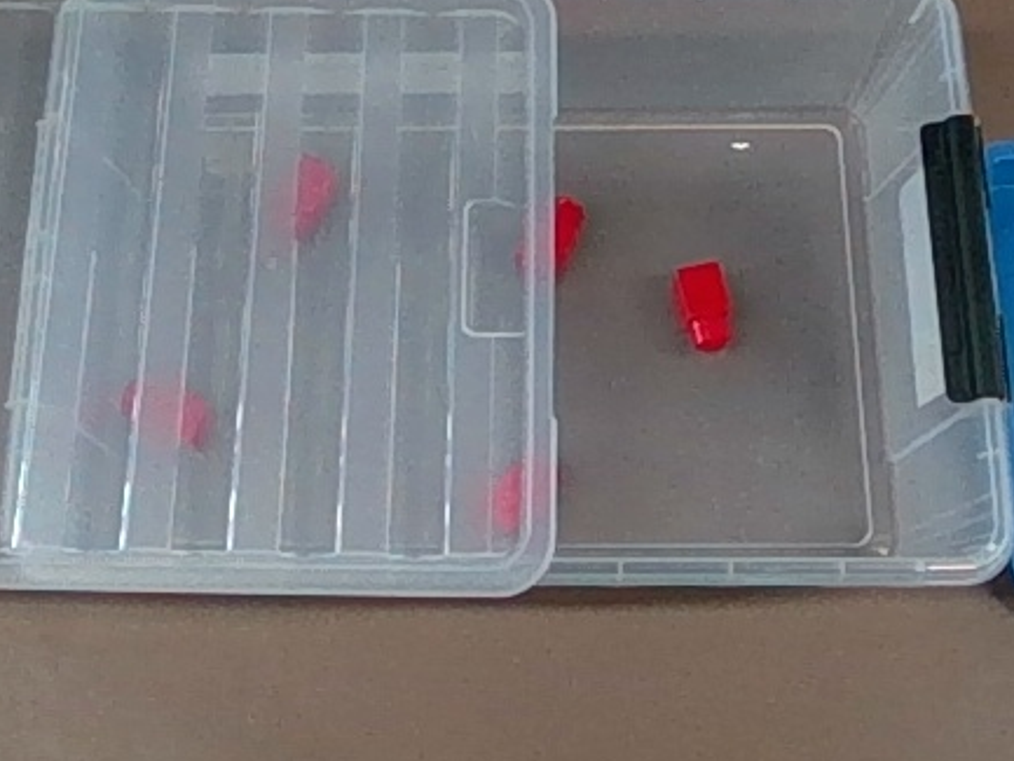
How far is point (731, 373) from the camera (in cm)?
109.5
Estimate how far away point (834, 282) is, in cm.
111.6
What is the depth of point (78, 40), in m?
0.985
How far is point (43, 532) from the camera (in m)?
0.873
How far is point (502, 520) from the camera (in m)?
0.874
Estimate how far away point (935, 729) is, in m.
1.011
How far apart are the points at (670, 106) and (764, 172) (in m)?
0.088
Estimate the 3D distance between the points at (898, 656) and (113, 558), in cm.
53.2
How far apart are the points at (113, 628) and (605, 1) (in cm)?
59.8
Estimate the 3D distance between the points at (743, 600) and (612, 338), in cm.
20.5
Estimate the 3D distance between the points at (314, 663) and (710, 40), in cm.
55.5
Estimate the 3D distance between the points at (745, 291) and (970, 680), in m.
0.305
